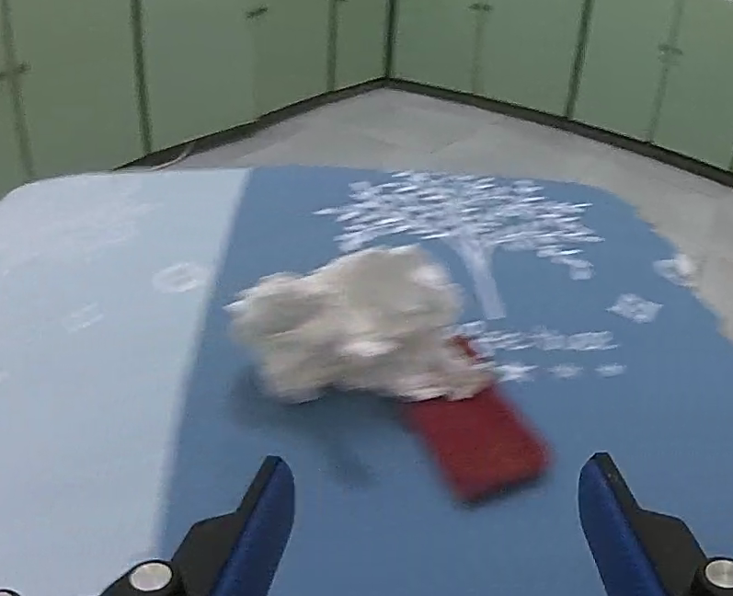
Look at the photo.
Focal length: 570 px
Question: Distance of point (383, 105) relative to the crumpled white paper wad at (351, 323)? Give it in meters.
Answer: 2.275 meters

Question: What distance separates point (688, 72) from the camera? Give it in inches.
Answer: 68.3 inches

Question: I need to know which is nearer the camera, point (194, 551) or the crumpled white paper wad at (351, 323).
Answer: Point (194, 551)

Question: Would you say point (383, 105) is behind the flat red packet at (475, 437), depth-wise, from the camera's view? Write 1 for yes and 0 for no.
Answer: 1

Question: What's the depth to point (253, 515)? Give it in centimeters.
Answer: 9.5 centimeters

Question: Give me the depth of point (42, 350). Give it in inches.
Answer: 11.4 inches

